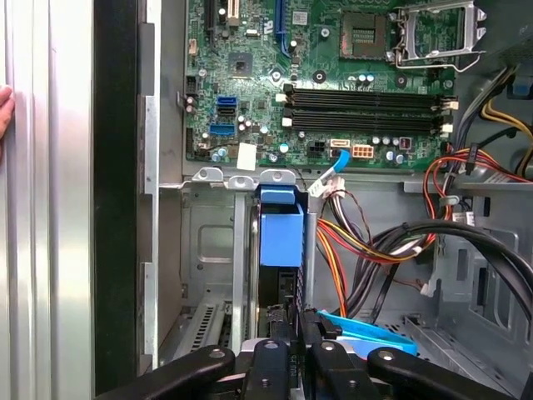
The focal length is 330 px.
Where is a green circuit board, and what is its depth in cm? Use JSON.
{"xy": [237, 60], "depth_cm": 29.9}
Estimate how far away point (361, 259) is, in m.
0.278
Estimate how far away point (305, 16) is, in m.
0.299
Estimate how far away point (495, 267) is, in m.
0.220
